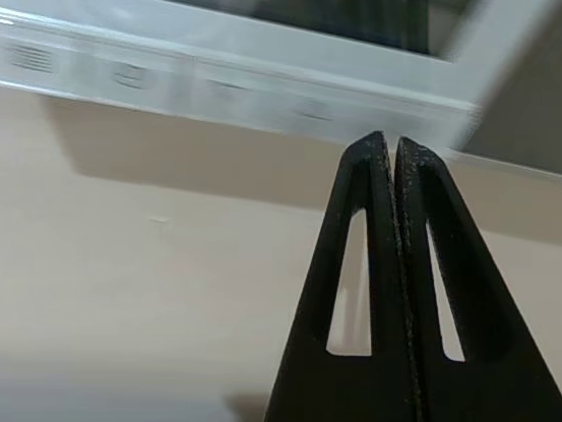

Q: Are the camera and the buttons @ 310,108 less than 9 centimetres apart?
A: No
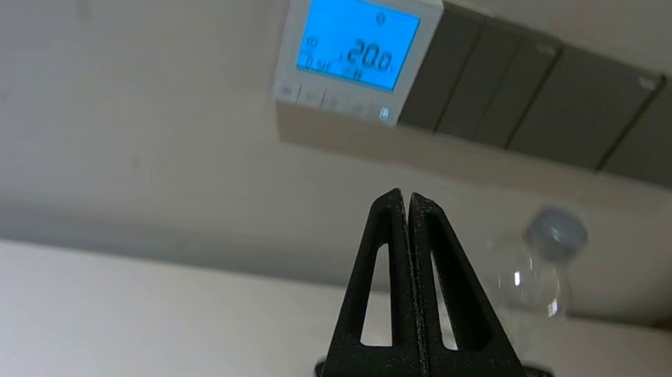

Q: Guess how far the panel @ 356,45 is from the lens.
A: About 29 centimetres from the camera.
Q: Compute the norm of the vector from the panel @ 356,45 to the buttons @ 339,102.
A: Close to 4 centimetres.
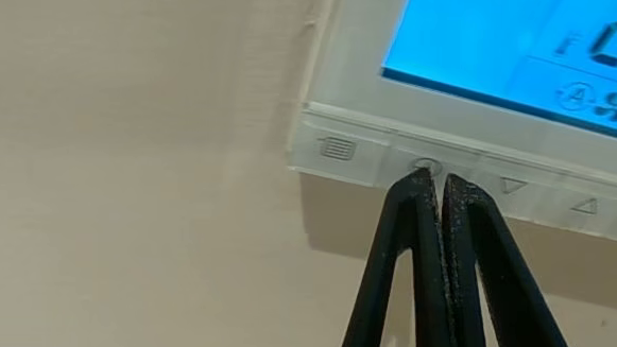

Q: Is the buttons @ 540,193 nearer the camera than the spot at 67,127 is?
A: Yes
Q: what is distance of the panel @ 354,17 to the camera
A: Estimated at 11 centimetres.
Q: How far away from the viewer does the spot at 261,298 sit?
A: The depth is 19 centimetres.
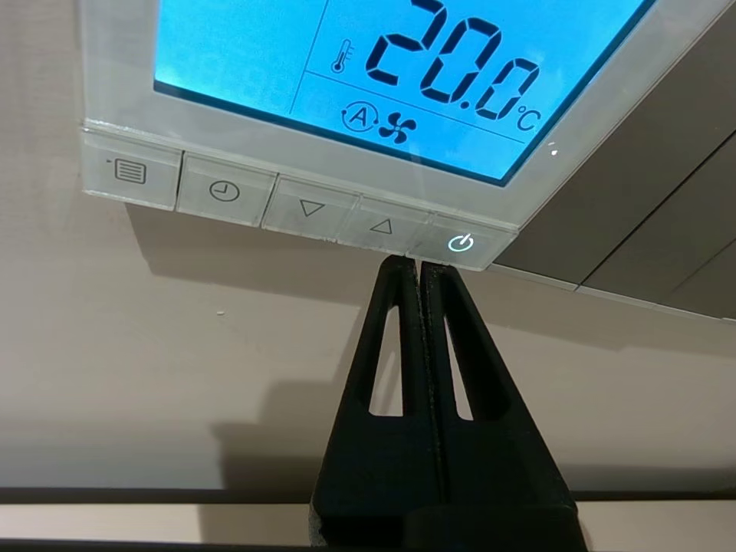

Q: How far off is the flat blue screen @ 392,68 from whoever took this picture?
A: It's roughly 8 centimetres from the lens.
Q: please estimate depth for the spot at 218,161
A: 9 centimetres from the camera.
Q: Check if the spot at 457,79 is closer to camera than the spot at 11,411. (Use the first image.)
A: Yes
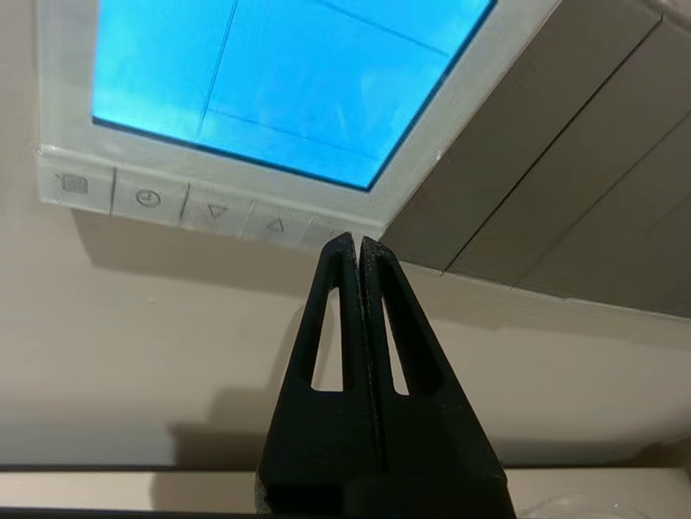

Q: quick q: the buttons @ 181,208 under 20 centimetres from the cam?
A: Yes
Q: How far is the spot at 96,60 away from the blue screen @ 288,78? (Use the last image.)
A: Estimated: 4 centimetres.
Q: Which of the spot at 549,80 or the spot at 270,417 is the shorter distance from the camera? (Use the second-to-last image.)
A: the spot at 549,80
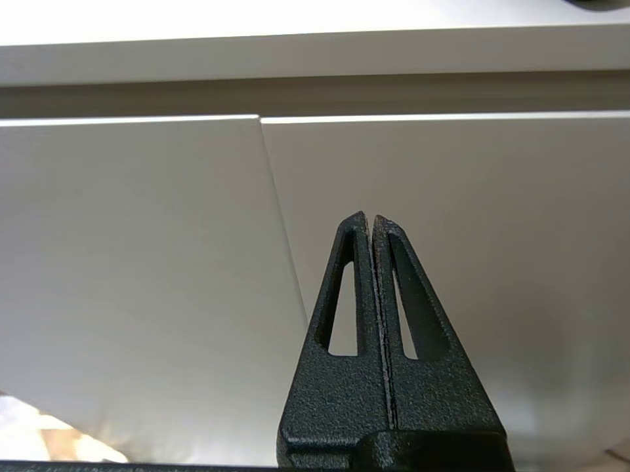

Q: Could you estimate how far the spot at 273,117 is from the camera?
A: It's roughly 25 centimetres from the lens.
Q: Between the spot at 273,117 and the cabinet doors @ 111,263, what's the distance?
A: 21 centimetres or so.
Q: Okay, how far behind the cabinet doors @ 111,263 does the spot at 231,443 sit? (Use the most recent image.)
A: The gap is 47 centimetres.
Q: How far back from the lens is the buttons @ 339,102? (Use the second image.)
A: It's 32 centimetres away.
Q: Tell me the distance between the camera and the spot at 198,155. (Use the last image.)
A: About 28 centimetres from the camera.
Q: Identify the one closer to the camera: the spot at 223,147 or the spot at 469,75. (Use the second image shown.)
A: The spot at 469,75, by the look of it.
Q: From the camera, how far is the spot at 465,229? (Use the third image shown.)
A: The spot at 465,229 sits about 11 centimetres away.
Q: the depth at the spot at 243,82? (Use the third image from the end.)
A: Around 8 centimetres.
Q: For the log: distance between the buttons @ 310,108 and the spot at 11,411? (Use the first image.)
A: Just about 23 centimetres.
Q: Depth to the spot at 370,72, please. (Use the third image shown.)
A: Around 11 centimetres.
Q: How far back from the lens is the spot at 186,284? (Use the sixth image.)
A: Around 39 centimetres.
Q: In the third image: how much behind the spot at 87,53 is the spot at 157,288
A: 6 centimetres behind.
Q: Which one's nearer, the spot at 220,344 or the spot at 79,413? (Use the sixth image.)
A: Should be the spot at 220,344.
